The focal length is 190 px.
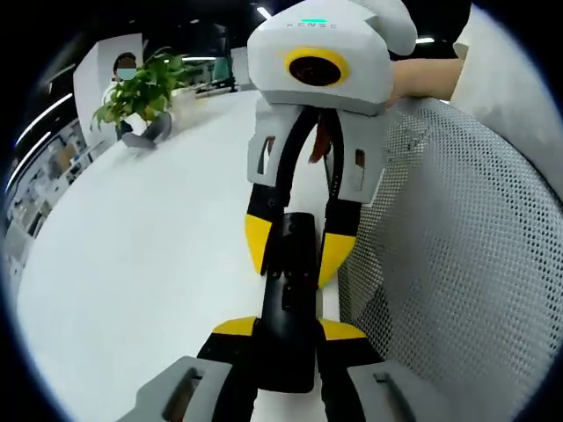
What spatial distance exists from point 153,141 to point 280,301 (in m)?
0.537

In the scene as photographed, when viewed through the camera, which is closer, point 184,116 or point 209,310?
point 209,310

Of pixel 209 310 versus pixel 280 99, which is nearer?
pixel 280 99

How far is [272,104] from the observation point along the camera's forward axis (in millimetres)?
109

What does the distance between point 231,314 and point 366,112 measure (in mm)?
172

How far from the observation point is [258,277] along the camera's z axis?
0.155 m

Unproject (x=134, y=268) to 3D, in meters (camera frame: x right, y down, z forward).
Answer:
(-0.179, 0.048, 0.151)

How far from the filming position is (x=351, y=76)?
6.6 cm

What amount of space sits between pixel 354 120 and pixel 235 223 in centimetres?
15.4

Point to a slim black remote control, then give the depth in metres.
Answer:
[287,303], 0.121 metres

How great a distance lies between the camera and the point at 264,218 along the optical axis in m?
0.134

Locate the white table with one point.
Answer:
[132,264]

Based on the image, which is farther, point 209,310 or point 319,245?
point 319,245

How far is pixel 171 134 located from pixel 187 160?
284 millimetres

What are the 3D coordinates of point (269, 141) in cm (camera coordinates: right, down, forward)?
(-1.6, -6.1, 12.5)

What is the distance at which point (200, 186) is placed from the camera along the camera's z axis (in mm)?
244

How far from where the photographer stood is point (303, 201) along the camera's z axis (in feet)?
0.716

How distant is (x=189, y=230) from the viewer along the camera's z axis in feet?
0.622

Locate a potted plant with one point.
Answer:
(136, 88)

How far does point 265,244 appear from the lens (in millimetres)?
140
